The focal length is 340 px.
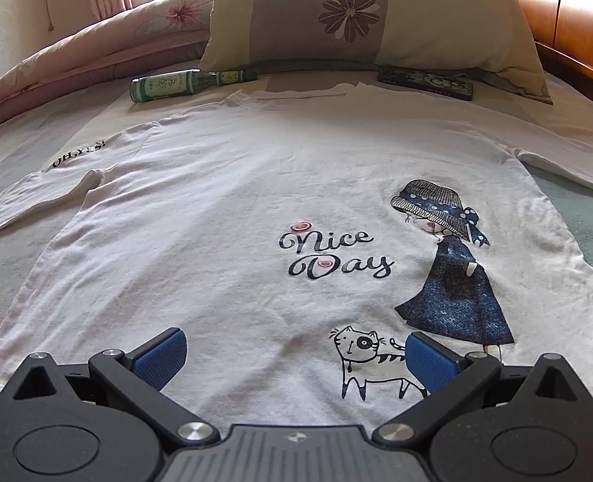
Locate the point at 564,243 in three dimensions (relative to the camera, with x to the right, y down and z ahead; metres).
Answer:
(0.212, 0.000, 0.208)

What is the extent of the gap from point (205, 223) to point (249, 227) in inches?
1.43

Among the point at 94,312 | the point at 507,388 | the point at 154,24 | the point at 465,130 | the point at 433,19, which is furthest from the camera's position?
the point at 154,24

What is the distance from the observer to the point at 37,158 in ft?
1.507

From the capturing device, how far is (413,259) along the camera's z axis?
8.49 inches

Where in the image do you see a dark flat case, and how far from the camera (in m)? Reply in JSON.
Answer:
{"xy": [428, 82], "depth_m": 0.487}

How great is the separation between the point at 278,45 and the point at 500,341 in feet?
1.912

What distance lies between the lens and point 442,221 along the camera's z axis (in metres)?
0.244

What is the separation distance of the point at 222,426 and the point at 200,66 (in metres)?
0.644

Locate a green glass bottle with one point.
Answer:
(185,84)

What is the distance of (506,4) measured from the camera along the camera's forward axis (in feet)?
1.462

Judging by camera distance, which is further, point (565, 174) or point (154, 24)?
point (154, 24)

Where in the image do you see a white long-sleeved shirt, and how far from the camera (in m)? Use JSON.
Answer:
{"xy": [263, 196], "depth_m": 0.281}

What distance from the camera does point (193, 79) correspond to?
54.9cm

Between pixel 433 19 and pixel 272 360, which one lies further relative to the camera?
pixel 433 19

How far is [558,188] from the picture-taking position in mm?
262

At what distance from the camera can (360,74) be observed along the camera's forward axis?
0.546 m

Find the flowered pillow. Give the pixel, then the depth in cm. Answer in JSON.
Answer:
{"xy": [368, 13], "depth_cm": 48.8}

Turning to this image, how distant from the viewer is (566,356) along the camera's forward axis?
148mm

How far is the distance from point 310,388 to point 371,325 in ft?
0.166

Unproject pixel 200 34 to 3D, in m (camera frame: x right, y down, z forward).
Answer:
(-0.246, -0.535, 0.738)
